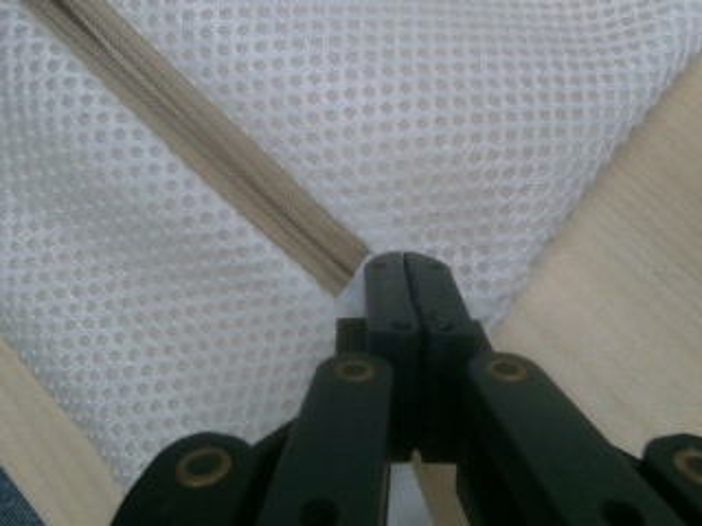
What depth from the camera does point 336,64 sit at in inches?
4.68

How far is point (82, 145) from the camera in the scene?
0.12m

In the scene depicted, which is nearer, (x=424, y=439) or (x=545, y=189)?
(x=424, y=439)

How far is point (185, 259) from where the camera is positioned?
0.10 metres

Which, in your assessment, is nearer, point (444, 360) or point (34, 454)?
point (444, 360)

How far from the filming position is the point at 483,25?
0.13m

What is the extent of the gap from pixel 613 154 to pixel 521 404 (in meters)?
0.09

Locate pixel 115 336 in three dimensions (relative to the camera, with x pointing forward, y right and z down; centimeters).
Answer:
(9.9, -4.9, 1.5)

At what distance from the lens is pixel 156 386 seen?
9.6cm

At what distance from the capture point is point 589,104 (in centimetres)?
11.4

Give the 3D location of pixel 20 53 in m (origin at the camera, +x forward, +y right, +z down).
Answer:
(0.127, -0.088, -0.056)

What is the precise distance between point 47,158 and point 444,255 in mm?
105

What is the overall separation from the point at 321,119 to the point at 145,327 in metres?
0.06

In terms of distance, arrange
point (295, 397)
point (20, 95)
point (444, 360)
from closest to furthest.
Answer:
point (444, 360) → point (295, 397) → point (20, 95)

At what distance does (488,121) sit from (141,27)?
9.7cm

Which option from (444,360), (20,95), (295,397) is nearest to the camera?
(444,360)

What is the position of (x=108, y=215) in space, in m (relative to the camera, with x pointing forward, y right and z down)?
(0.110, -0.056, -0.011)

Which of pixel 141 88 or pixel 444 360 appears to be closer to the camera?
pixel 444 360

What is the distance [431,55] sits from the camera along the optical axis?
11.9 cm

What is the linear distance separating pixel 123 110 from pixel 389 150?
76 millimetres

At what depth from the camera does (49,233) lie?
0.12m

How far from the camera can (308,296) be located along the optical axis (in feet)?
0.32

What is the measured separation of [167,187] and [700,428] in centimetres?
13.2
